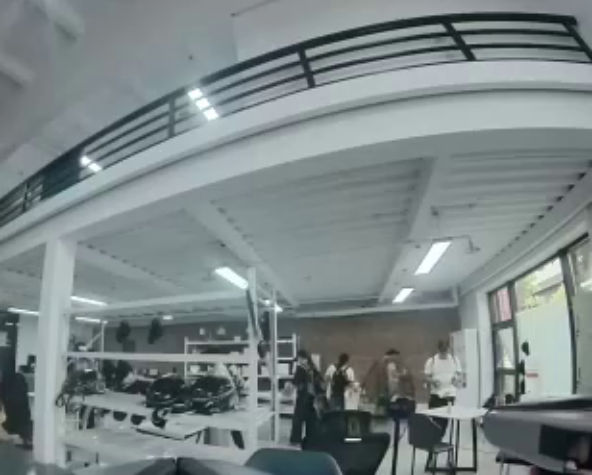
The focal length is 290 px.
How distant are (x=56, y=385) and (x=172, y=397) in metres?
1.291

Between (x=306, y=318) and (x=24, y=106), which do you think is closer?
(x=24, y=106)

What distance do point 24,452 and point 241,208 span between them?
141.57 inches

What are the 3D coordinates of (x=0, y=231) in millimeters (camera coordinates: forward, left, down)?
(2577, 3721, -333)

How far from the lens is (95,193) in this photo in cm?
232.5

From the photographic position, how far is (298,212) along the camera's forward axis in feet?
10.962

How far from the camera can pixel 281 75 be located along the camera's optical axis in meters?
2.719

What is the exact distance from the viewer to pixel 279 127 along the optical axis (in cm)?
213.8

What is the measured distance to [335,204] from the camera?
3265mm

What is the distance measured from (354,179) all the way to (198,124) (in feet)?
4.988

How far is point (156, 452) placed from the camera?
174.0 cm

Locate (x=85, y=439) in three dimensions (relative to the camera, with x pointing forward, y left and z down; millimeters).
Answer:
(1725, 1782, 1814)

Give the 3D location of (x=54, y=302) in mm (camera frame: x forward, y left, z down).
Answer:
(2086, 2251, 537)

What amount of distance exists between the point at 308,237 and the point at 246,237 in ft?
2.583

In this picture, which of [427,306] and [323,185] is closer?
[323,185]

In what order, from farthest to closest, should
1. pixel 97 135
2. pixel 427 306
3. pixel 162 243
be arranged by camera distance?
pixel 427 306, pixel 162 243, pixel 97 135

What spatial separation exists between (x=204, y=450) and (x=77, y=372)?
56.74 inches

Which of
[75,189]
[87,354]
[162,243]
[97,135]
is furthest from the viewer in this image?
[162,243]

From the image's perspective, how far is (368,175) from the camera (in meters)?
2.862

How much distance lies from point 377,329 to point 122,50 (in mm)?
6762

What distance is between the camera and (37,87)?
3.695m

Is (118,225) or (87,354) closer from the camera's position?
(87,354)

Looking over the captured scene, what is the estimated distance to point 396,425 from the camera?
2064 millimetres
